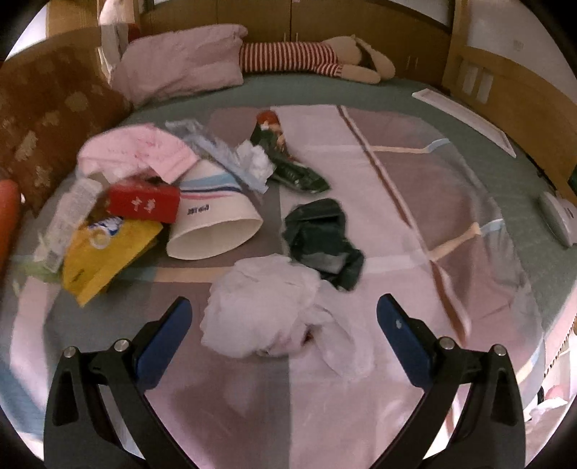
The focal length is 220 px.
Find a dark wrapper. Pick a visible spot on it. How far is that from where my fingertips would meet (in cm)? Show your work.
Where the fingertips would meet: at (288, 294), depth: about 12.9 cm
Dark wrapper: at (320, 235), depth: about 14.6 cm
Ahead = object depth - fingertip depth = 14.6 - 12.9 = 1.7 cm
Right of the fingertips: about 2.2 cm
Down from the fingertips: about -3.5 cm
Straight-line distance = sqrt(ahead^2 + right^2 + down^2) = sqrt(1.7^2 + 2.2^2 + (-3.5)^2) = 4.5 cm
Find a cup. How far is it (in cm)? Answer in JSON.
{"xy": [216, 231], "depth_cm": 20.7}
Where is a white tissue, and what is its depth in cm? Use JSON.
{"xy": [259, 311], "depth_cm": 11.6}
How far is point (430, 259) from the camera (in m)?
0.193
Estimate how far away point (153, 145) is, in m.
0.169
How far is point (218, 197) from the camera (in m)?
0.188
